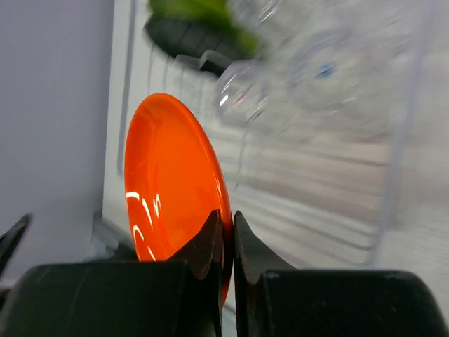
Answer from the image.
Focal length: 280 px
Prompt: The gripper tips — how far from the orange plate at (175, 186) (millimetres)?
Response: Something like 63 mm.

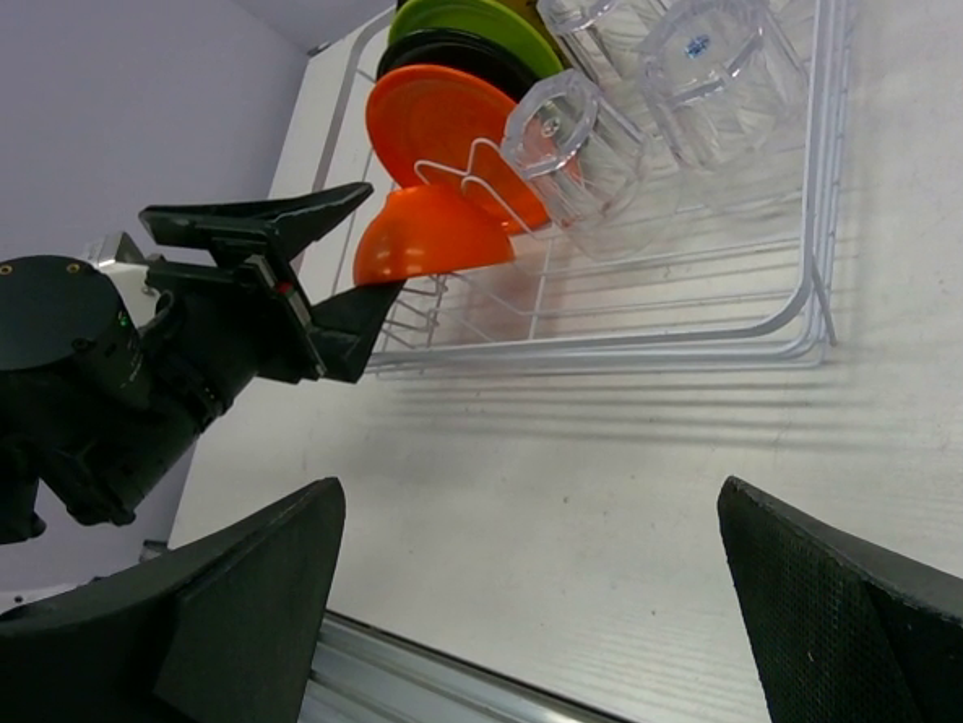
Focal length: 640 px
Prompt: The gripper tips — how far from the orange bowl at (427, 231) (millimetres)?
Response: Something like 287 mm.

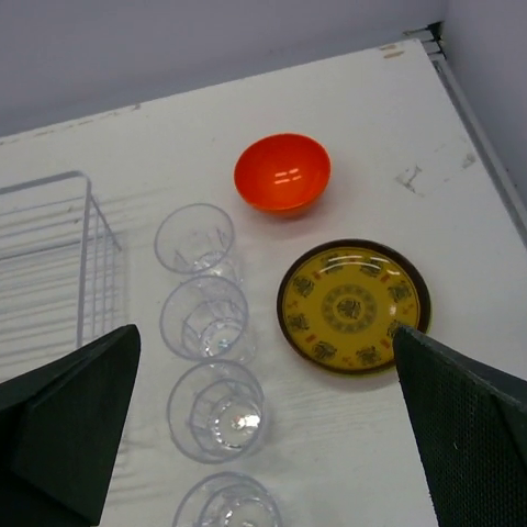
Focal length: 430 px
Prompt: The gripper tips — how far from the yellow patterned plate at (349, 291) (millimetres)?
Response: Something like 314 mm.

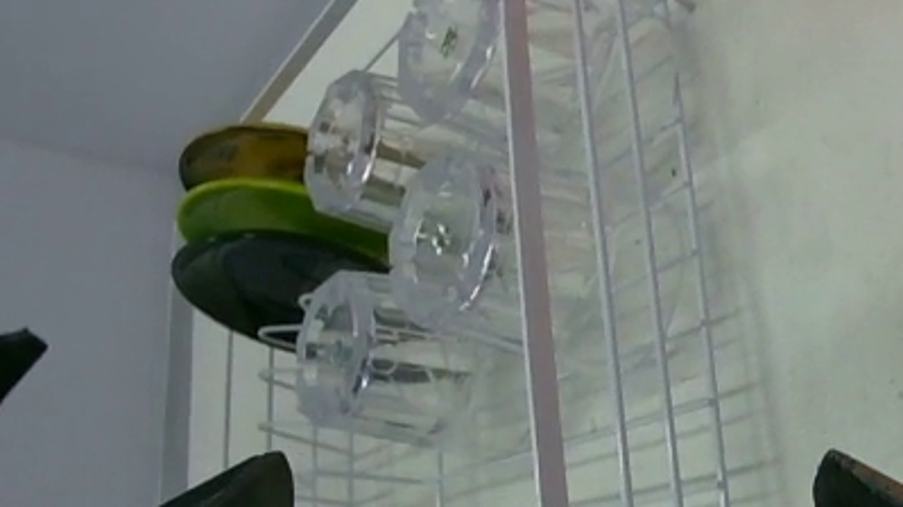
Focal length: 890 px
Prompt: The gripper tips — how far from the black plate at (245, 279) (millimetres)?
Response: Something like 382 mm.

